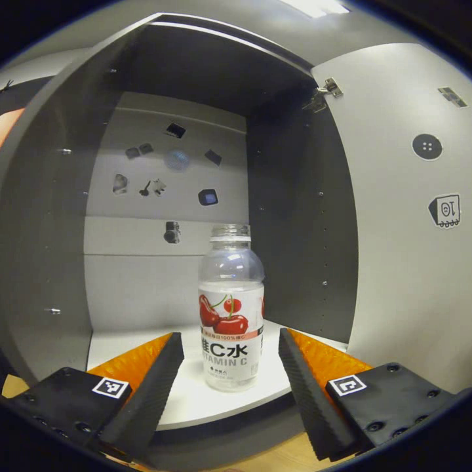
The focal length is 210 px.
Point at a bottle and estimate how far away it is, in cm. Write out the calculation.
Location: (231, 274)
Opposite edges: (199, 308), (263, 308)
Apparent size = 263 − 199 = 64 px
Real size ≈ 5.9 cm
Distance from the camera = focal length × real size ÷ apparent size = 210 × 5.9 ÷ 64 = 19.4 cm
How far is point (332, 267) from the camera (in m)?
0.31
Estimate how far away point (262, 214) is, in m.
0.50
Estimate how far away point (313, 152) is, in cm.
34.9
